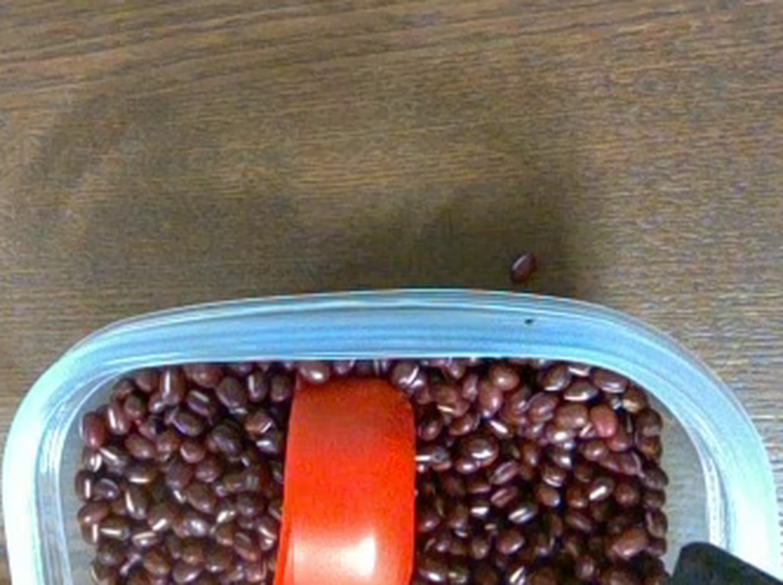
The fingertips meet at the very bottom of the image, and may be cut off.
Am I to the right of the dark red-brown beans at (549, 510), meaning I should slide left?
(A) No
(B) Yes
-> (A)
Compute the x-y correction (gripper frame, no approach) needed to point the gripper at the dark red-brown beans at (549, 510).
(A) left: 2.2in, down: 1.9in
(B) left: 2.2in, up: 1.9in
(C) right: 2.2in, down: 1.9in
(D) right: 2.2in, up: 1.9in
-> (C)
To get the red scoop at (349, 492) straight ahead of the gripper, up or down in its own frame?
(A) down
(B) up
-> (A)
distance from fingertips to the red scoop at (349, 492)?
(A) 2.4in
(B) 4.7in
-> (A)
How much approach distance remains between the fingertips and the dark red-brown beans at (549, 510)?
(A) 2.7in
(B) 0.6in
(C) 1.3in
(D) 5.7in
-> (A)
